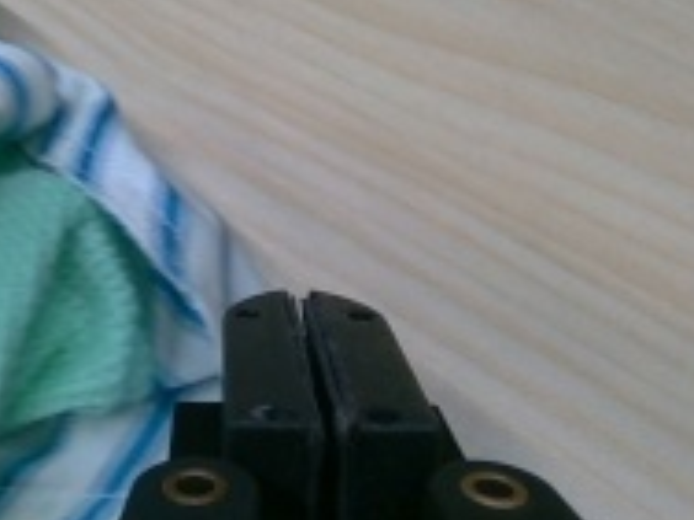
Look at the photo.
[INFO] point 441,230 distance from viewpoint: 5.9 in
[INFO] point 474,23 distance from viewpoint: 7.0 in
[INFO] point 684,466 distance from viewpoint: 5.3 in
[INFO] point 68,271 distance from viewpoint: 4.0 in
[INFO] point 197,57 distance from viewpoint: 6.5 in
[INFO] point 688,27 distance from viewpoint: 7.3 in
